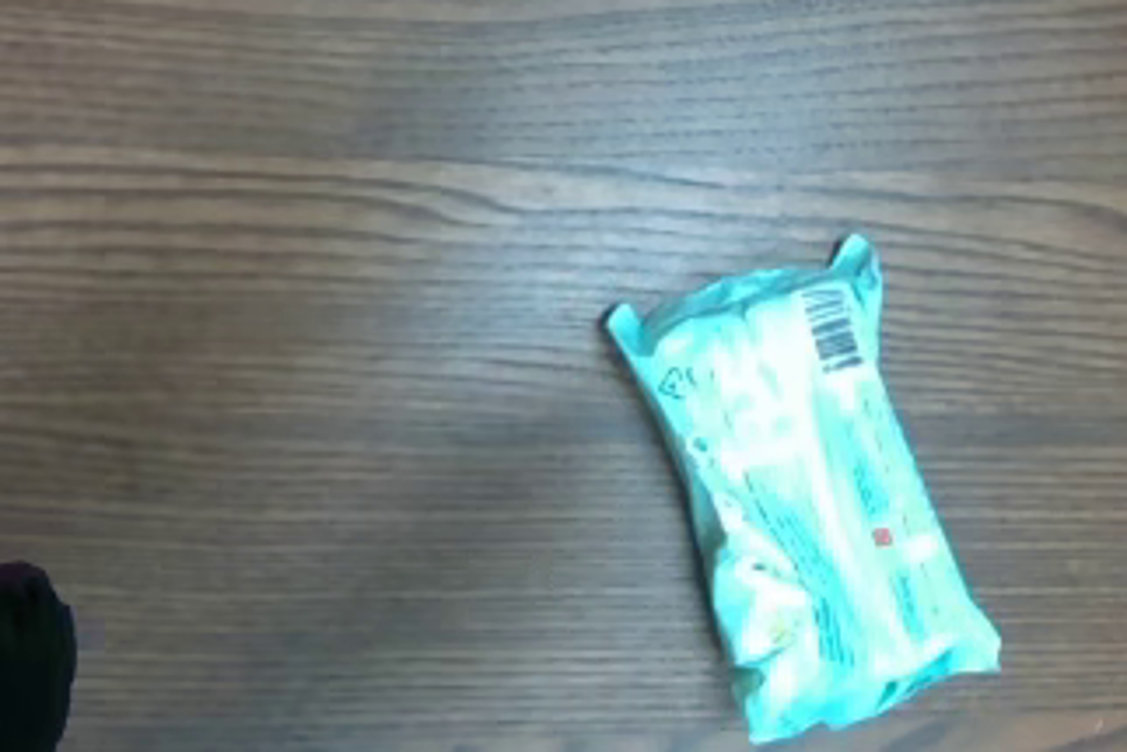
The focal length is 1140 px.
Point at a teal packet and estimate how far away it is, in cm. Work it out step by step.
Location: (848, 613)
Edges: (737, 279), (877, 712)
Size in pixels = sqrt((877 - 737)^2 + (712 - 279)^2) = 455 px
Physical size: about 12.4 cm
Distance = focal length * physical size / size in pixels = 1140 * 12.4 / 455 = 31.1 cm
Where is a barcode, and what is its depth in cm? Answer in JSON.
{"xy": [824, 299], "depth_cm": 32.0}
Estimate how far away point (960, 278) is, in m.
0.351
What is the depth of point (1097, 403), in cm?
35.7
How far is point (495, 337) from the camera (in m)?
0.324
